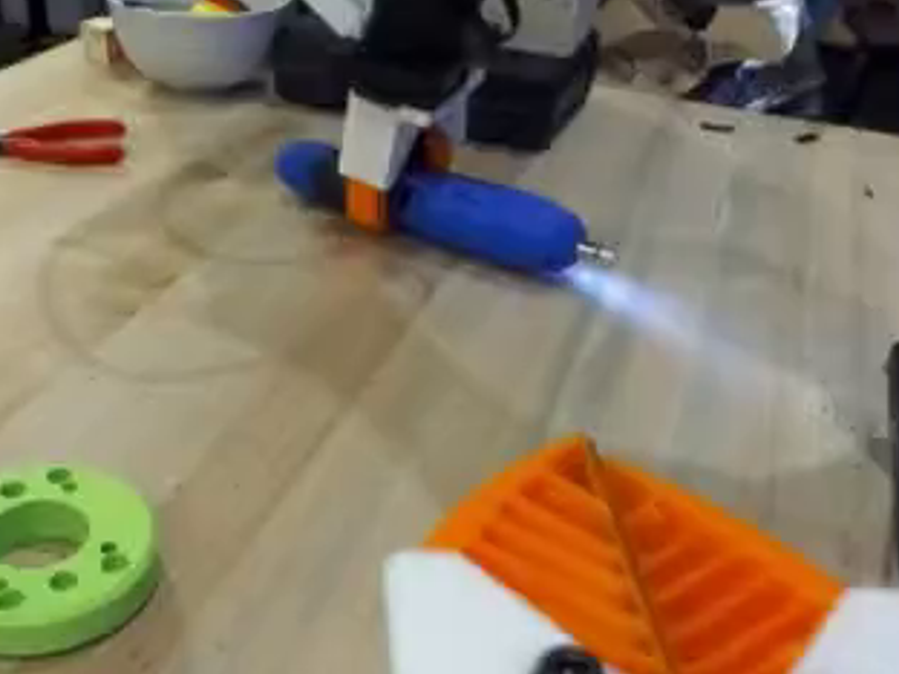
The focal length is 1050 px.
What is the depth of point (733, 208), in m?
0.718
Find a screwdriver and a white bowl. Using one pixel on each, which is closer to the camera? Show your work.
Screwdriver: pixel (488, 223), depth: about 61.6 cm
White bowl: pixel (200, 53), depth: about 82.3 cm
Depths: 61.6 < 82.3
Closer: screwdriver
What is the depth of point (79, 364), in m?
0.520
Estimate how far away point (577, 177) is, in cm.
75.0
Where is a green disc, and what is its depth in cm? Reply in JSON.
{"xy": [12, 606], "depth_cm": 36.5}
